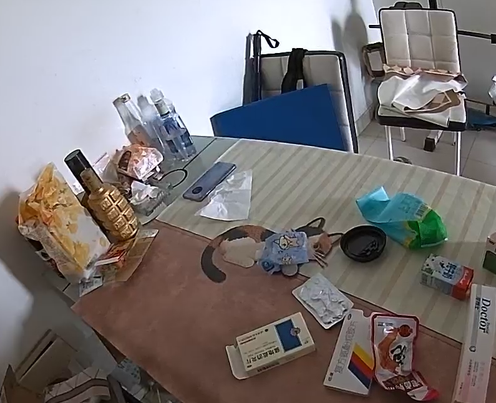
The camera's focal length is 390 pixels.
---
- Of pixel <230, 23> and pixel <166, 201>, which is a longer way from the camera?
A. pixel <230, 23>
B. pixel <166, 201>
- A.
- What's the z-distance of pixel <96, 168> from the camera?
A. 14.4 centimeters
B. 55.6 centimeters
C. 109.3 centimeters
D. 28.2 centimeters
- C.
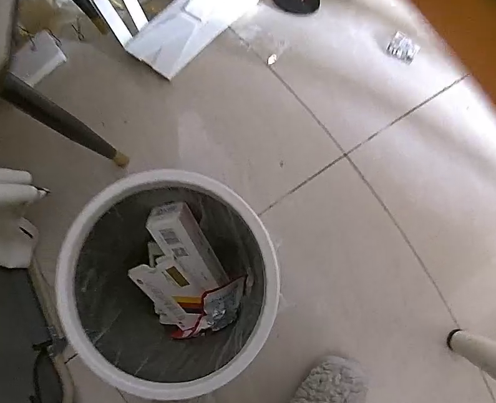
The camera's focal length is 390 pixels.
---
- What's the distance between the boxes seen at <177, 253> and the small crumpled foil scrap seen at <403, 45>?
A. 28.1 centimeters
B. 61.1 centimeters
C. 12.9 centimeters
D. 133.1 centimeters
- B.
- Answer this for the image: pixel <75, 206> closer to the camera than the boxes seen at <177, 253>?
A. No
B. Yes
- A.
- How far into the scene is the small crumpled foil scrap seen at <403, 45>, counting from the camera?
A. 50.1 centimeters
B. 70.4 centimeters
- B.
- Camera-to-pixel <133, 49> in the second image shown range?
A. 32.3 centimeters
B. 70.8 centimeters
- B.
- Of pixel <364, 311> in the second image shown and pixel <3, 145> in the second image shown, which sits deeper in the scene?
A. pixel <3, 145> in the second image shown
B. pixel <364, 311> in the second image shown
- A.
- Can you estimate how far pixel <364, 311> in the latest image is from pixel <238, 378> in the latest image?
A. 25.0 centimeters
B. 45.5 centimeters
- A.
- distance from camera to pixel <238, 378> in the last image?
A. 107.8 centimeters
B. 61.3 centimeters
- B.
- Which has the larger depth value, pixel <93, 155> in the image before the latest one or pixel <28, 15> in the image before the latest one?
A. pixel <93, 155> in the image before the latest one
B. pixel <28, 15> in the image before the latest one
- A.
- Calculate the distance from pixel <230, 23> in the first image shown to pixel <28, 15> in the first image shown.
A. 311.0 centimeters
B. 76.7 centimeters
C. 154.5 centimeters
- B.
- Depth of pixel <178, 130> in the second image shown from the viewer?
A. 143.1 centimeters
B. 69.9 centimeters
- B.
